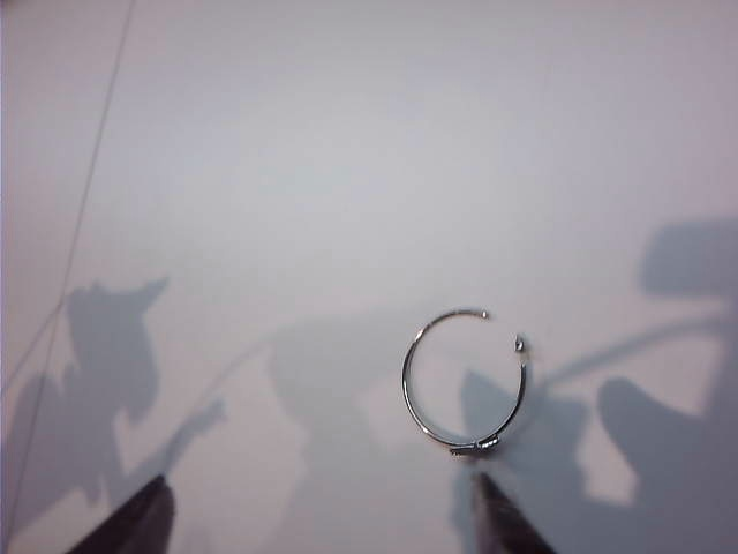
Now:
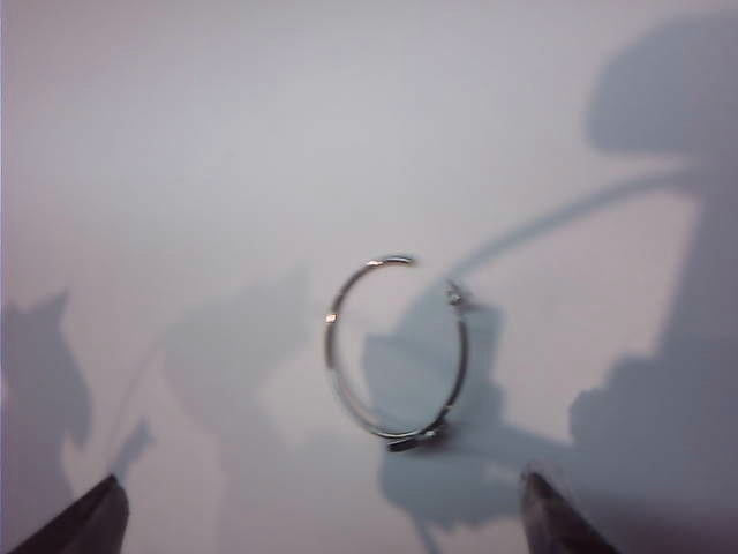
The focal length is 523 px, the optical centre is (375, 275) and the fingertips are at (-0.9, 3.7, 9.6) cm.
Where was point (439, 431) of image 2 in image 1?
[492, 445]
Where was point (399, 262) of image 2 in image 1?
[477, 314]
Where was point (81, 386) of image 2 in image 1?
[154, 367]
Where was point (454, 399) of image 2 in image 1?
[508, 423]
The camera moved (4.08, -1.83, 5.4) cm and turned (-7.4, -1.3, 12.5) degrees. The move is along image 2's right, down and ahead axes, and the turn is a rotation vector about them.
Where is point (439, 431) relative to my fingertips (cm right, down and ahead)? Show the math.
Same point in image 1: (492, 445)
Lens distortion: small
Corrected for the turn = (492, 445) rotated by (7.4, 1.3, -12.5) degrees = (527, 345)
Shift in x = 527 - 439 = 88 px
Pixels from centre = 527 - 375 = 152 px
Depth = (focal length · move right - pixels from centre · move ahead) / shift = (523 · 4.08 - 152 · 5.4) / 88 = (2133.84 - 820.8) / 88 = 1313.04 / 88 = 14.9 cm
Right of the camera = (x - centre x) · depth / focal length = (439 - 375) · 14.9 / 523 = 1.8 cm
Down from the camera = (y - centre y) · depth / focal length = (431 - 275) · 14.9 / 523 = 4.4 cm
Offset = (right, down, depth) - fingertips = (1.8, 4.4, 14.9) - (-0.9, 3.7, 9.6) = (2.7, 0.7, 5.3) cm
Would the fingertips close on that exact spot? no
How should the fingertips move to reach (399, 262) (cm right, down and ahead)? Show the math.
Same point in image 1: (477, 314)
Lens distortion: small
Corrected for the turn = (477, 314) rotated by (7.4, 1.3, -12.5) degrees = (488, 222)
Shift in x = 488 - 399 = 89 px
Pixels from centre = 488 - 375 = 113 px
Depth = (focal length · move right - pixels from centre · move ahead) / shift = (523 · 4.08 - 113 · 5.4) / 89 = (2133.84 - 610.2) / 89 = 1523.64 / 89 = 17.1 cm
Right of the camera = (x - centre x) · depth / focal length = (399 - 375) · 17.1 / 523 = 0.8 cm
Down from the camera = (y - centre y) · depth / focal length = (262 - 275) · 17.1 / 523 = -0.4 cm
Offset = (right, down, depth) - fingertips = (0.8, -0.4, 17.1) - (-0.9, 3.7, 9.6) = (1.7, -4.1, 7.5) cm
Would the fingertips close on that exact spot? no
